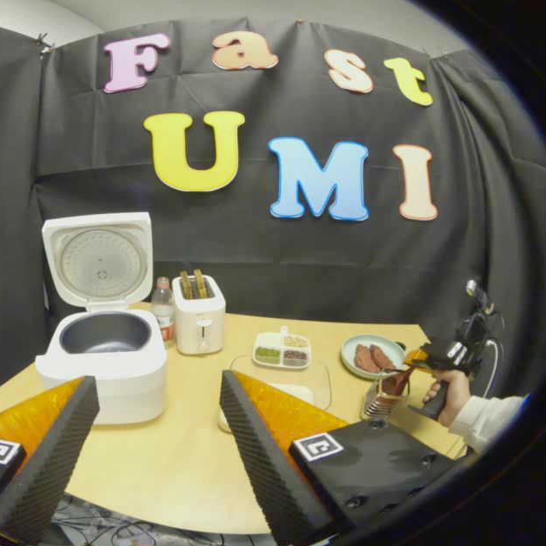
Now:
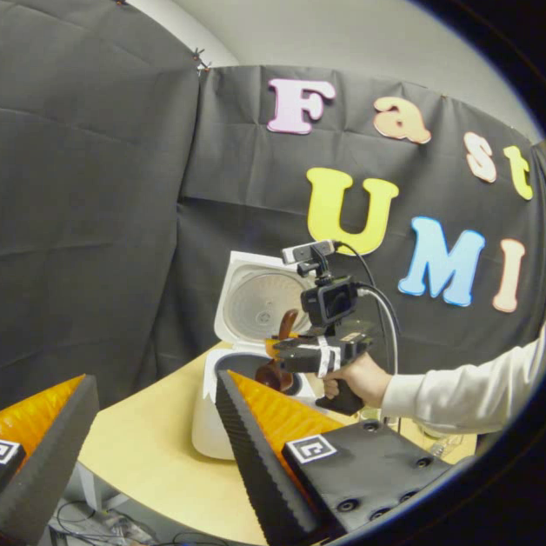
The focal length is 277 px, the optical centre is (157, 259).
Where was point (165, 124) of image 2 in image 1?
[3, 114]
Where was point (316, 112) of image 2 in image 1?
[151, 64]
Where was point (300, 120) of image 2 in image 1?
[135, 75]
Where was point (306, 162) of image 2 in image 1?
[144, 113]
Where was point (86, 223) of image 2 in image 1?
out of view
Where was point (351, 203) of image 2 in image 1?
[195, 141]
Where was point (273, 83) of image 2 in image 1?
[108, 47]
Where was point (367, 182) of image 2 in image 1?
[208, 116]
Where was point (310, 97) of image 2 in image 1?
[144, 52]
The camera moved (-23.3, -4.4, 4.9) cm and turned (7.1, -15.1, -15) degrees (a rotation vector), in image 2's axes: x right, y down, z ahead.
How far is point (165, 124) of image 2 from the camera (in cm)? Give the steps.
Same point in image 1: (3, 114)
Lens distortion: too large to triangulate
Estimated depth ≈ 102.3 cm
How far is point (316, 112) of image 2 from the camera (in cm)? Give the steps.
Same point in image 1: (151, 64)
Lens distortion: too large to triangulate
Estimated depth ≈ 84.9 cm
